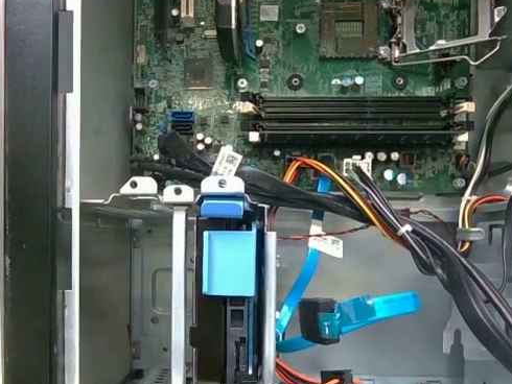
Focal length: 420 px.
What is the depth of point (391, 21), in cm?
29.6
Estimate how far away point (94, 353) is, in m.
0.232
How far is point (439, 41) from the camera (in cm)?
27.9
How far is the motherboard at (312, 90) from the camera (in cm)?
30.2
